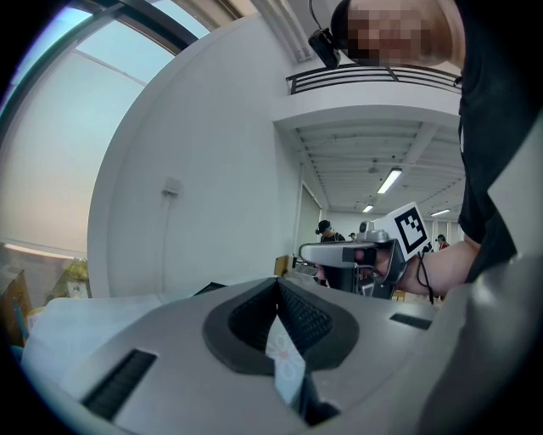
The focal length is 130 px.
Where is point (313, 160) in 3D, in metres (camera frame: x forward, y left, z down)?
(2.705, -0.925, -1.261)

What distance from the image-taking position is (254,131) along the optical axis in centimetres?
117.4

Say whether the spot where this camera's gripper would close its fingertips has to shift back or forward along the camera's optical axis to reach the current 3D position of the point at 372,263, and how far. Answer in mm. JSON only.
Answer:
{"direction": "forward", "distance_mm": 38}

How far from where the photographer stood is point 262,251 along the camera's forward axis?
1433mm

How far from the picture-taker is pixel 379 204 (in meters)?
4.139

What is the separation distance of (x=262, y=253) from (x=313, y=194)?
305.0 cm

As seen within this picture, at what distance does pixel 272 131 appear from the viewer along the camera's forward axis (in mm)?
1489

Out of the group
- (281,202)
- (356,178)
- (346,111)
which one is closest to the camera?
(346,111)

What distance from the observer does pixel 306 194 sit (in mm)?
3518

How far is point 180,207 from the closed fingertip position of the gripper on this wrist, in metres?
0.754

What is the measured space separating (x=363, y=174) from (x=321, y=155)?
1.292 metres

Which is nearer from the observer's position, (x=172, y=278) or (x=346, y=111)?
(x=172, y=278)

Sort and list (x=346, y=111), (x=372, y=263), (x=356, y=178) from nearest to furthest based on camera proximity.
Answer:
(x=372, y=263), (x=346, y=111), (x=356, y=178)

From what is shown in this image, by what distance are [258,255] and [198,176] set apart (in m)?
0.987

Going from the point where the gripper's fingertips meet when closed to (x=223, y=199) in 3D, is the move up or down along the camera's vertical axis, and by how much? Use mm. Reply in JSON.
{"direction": "up", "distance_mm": 175}

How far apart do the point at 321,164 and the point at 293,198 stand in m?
1.320

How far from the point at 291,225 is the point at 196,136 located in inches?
74.59

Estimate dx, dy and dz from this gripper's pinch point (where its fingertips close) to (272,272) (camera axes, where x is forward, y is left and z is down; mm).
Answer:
(1592, 8, 740)

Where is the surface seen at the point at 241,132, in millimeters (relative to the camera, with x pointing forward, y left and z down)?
(1007, 279, -744)

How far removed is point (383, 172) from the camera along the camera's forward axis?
7.918 ft

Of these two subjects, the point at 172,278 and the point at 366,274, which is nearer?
the point at 366,274

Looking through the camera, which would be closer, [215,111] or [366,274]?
[366,274]

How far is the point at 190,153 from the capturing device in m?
0.650

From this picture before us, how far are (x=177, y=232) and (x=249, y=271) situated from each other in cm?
83.2

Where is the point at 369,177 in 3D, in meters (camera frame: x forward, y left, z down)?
(2.795, -2.509, -0.977)

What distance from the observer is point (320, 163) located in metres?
2.766
